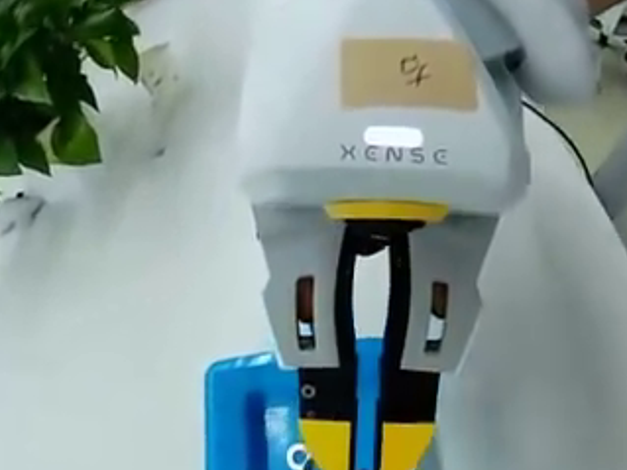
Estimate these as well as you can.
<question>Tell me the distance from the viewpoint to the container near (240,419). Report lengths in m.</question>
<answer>approximately 0.273 metres</answer>
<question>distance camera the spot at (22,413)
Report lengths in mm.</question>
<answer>approximately 338 millimetres</answer>
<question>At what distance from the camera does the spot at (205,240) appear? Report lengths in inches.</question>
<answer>approximately 16.1 inches</answer>
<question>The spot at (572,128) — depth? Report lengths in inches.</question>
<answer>approximately 55.9 inches</answer>
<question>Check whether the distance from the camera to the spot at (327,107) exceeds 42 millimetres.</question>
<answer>yes</answer>
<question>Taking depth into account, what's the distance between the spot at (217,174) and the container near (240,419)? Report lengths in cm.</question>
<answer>approximately 28.9 centimetres</answer>
